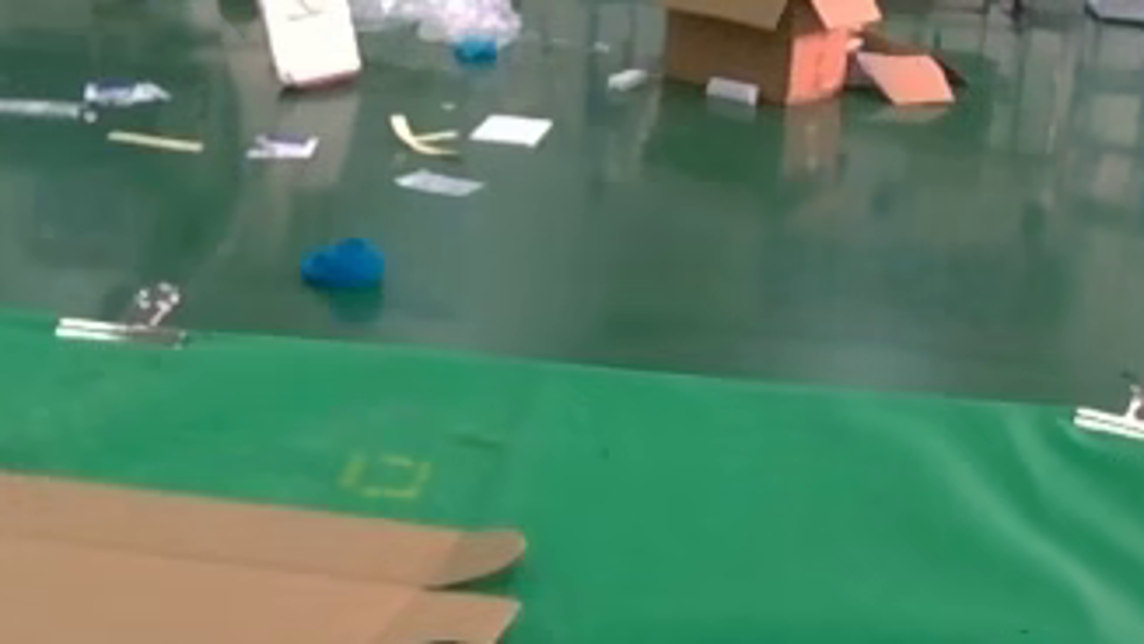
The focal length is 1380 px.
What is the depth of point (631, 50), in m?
4.992
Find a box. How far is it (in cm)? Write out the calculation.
Pixel: (764, 29)
Endpoints: (665, 25), (847, 41)
Size in pixels = sqrt((847 - 665)**2 + (41 - 25)**2) = 183 px
Actual size ~ 60.4 cm
Distance from the camera = focal length * actual size / size in pixels = 1380 * 60.4 / 183 = 455.5 cm
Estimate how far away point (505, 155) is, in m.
3.685
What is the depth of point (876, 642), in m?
0.575
